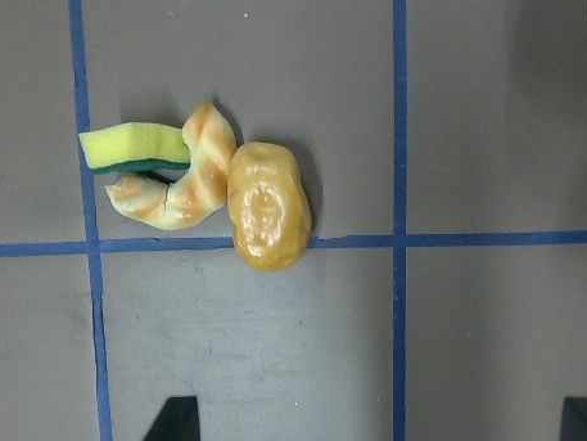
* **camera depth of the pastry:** 42.8 centimeters
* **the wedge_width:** 3.3 centimeters
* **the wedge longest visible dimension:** 7.2 centimeters
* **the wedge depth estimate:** 40.1 centimeters
